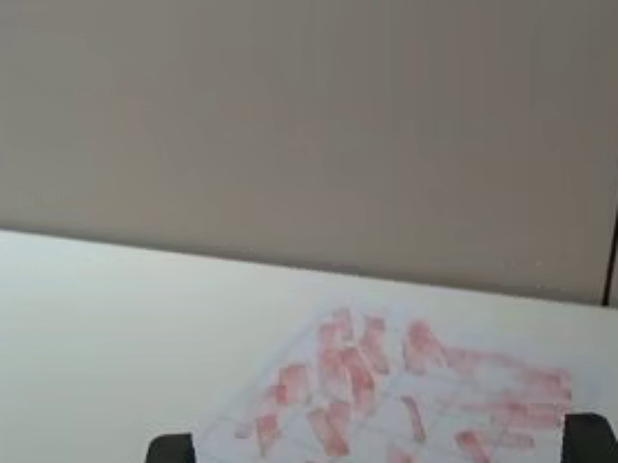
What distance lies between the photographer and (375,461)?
482 mm

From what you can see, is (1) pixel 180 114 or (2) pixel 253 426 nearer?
(2) pixel 253 426

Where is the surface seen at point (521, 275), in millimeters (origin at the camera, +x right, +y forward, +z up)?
(156, 632, -32)

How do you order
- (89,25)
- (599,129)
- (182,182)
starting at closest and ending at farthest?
(599,129)
(89,25)
(182,182)

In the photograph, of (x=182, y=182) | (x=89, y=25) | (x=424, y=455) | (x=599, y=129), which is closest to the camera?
(x=424, y=455)

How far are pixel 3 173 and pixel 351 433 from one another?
1.259 ft

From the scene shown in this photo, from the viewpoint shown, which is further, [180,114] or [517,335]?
[180,114]

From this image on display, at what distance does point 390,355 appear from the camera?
0.57m

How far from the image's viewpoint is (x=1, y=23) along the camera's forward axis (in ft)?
2.15

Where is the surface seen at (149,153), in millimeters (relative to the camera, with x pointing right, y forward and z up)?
(-121, 672, 59)

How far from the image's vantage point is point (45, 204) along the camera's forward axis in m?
0.72

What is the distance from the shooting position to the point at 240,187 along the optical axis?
2.176 feet

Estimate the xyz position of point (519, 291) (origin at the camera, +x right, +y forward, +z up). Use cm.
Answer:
(15.6, 63.8, -4.4)

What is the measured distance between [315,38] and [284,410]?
24.8cm

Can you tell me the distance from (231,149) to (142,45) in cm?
9.7

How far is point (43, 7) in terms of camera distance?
63.8cm

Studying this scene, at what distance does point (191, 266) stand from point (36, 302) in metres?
0.12

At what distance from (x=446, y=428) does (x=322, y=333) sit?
0.12 meters

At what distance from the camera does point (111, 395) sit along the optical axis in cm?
53.9

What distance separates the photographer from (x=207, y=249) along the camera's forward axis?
697mm

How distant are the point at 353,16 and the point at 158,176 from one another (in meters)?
0.20

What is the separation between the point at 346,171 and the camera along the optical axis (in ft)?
2.08
